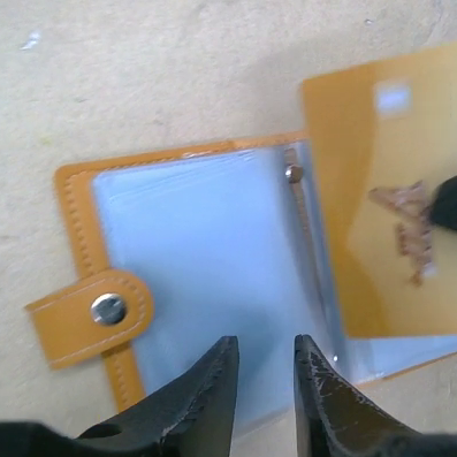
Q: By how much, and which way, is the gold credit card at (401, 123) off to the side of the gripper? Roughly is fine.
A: Right by 0.04 m.
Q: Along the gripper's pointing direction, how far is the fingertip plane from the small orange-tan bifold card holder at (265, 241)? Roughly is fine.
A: 0.03 m.
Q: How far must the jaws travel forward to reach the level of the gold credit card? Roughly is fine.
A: 0.03 m.
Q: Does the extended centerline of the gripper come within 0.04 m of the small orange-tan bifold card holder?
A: Yes.
